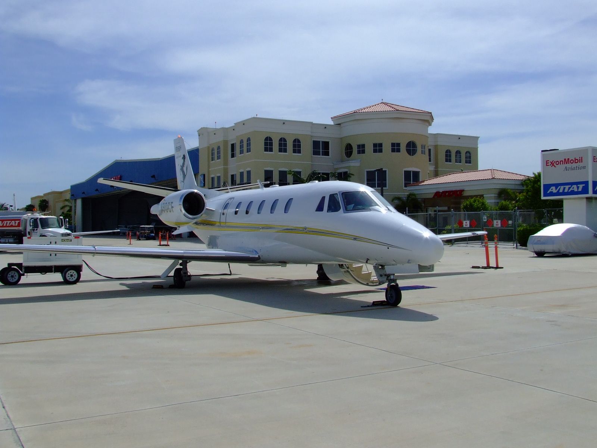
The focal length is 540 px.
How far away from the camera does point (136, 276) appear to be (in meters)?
19.0

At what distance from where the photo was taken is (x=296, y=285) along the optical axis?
15.4m

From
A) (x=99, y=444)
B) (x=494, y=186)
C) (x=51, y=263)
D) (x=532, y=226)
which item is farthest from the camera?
(x=494, y=186)

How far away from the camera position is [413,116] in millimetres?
52781

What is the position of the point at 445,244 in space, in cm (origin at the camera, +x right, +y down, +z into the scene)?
(1025, 142, 3759)

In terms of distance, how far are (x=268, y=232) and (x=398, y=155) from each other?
4062 cm

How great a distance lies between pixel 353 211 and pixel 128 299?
5615mm

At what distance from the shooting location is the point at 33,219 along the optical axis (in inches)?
1313

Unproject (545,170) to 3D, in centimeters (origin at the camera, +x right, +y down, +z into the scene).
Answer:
(1352, -291, 2953)

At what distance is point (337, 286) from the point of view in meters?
14.9

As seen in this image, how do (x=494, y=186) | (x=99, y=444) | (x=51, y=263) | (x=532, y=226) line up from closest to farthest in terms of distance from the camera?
(x=99, y=444) < (x=51, y=263) < (x=532, y=226) < (x=494, y=186)

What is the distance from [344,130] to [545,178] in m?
28.1

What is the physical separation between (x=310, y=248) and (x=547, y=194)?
2151 centimetres

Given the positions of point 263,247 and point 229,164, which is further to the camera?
point 229,164

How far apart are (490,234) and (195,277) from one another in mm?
25563

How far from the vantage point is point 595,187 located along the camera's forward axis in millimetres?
27453

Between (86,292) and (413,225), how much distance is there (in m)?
8.67

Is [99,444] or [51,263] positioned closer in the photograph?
[99,444]

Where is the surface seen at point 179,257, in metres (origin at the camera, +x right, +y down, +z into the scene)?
(-3.09, 0.88, 14.05)

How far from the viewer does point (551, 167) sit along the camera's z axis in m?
29.3

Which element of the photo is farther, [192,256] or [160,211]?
[160,211]

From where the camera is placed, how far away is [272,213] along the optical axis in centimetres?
1421

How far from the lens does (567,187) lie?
93.3 ft
